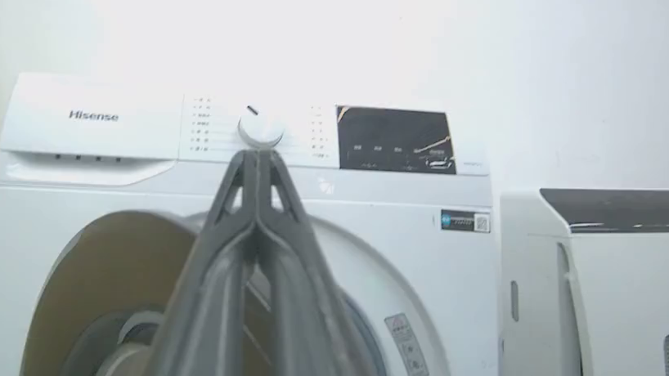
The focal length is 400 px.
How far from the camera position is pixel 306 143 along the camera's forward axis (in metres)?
0.506

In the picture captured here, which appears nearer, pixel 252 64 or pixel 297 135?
pixel 297 135

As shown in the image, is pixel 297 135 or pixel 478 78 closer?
pixel 297 135

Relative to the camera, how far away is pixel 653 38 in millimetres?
1140

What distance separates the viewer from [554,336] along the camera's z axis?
0.831 metres

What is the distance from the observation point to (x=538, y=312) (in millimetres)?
863

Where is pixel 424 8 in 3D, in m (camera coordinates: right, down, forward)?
(0.223, -0.449, 0.998)

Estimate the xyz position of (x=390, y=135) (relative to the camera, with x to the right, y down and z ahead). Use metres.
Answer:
(0.071, -0.071, 0.545)

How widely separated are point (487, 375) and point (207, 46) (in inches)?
31.94

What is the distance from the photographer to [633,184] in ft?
3.642

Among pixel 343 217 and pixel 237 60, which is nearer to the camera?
pixel 343 217

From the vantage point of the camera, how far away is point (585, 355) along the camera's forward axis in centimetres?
78.6

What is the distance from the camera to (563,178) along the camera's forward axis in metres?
1.076

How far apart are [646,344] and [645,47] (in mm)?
778

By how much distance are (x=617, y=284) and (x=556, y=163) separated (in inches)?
14.38

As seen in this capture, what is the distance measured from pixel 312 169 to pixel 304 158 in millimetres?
18

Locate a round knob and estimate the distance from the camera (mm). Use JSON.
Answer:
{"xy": [261, 132], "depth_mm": 472}

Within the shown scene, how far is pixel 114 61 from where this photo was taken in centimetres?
83.3
